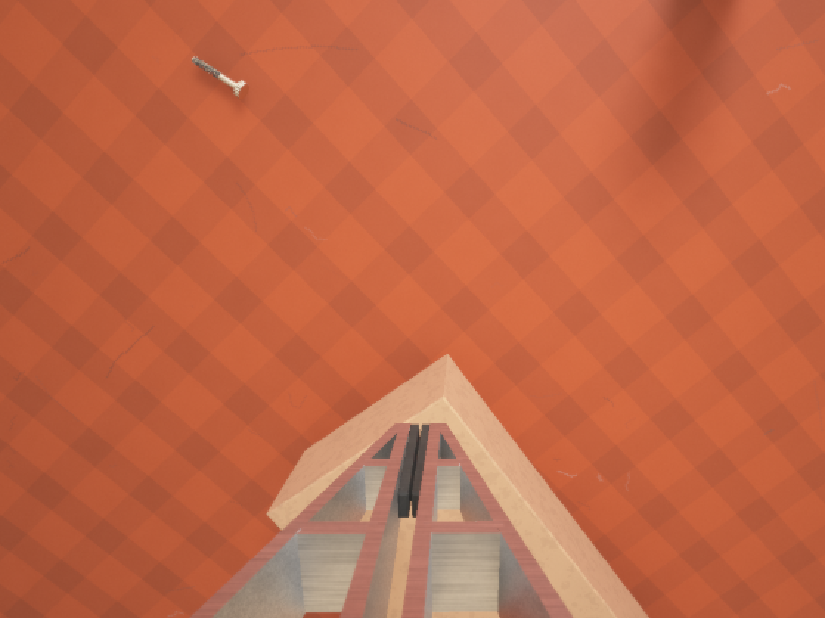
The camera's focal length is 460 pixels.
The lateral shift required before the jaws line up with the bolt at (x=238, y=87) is 0.078 m left.
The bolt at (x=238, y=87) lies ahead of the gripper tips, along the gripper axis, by 0.088 m.
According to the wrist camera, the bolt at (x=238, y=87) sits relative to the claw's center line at 0.105 m up.
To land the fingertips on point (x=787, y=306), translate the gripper 0.165 m right, 0.012 m up and 0.091 m forward.
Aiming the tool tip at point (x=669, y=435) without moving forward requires 0.116 m right and 0.056 m down.
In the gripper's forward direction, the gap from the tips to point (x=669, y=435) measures 0.090 m.
